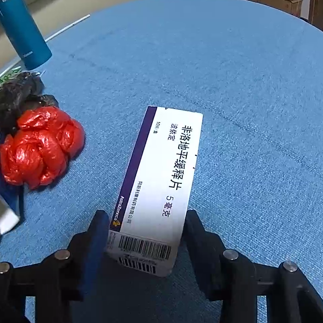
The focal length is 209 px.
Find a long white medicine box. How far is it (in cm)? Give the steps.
Position in the image: (164, 171)
Endpoints: (123, 181), (190, 197)
Span in pixels = sqrt((190 - 123)^2 + (197 - 181)^2) = 69 px
Real span ≈ 4.3 cm
Depth = focal length * real span / span in pixels = 209 * 4.3 / 69 = 13.0 cm
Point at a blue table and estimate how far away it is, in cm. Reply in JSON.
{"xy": [259, 91], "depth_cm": 17.9}
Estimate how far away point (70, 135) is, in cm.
16.6
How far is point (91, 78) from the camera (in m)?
0.257
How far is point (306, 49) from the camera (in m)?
0.208
